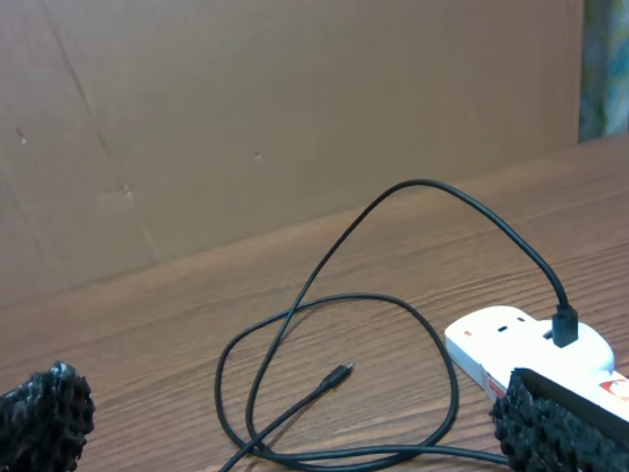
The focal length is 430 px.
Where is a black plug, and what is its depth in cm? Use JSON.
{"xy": [564, 320], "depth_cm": 25.7}
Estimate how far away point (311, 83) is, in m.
0.566
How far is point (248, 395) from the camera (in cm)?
35.7
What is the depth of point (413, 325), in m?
0.377
